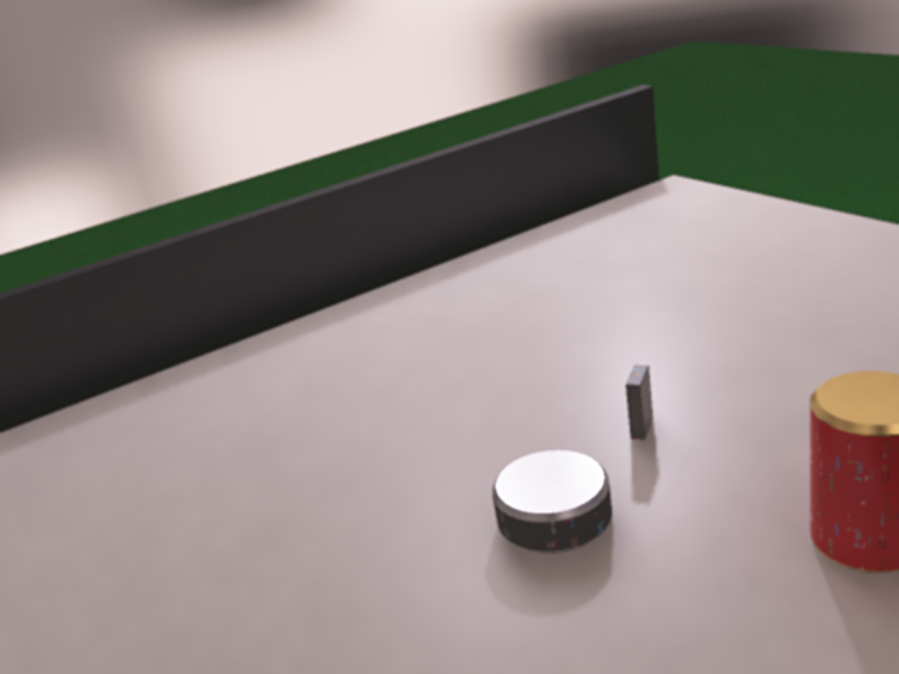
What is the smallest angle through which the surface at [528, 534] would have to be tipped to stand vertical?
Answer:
0 degrees
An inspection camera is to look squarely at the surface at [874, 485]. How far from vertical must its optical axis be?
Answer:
90 degrees
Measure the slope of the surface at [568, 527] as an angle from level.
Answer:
90 degrees
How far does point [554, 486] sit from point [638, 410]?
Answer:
12.6 centimeters
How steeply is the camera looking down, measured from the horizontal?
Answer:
25 degrees
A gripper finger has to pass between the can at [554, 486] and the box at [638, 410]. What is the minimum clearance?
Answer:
7.5 centimeters
